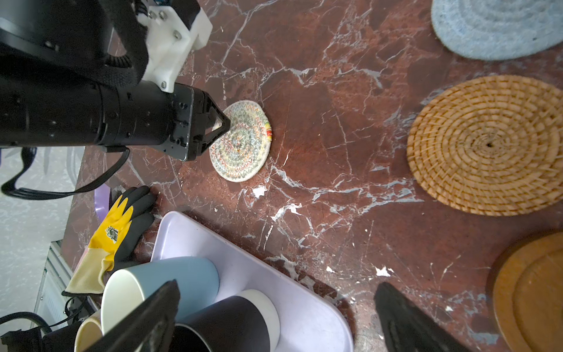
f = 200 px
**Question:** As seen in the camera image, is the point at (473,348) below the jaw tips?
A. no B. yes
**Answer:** B.

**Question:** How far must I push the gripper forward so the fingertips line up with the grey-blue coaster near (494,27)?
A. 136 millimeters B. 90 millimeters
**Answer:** A.

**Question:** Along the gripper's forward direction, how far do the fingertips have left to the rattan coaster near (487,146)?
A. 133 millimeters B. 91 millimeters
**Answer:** B.

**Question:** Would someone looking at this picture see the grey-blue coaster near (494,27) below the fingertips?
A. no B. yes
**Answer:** A.

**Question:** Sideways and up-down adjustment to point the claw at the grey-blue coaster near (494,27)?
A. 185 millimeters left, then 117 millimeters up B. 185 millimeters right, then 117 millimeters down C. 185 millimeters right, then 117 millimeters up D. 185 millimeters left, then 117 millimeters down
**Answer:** C.

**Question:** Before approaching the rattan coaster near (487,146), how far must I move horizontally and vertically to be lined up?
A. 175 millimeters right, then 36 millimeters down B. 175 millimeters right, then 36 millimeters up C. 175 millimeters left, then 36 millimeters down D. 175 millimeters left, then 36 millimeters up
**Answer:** B.

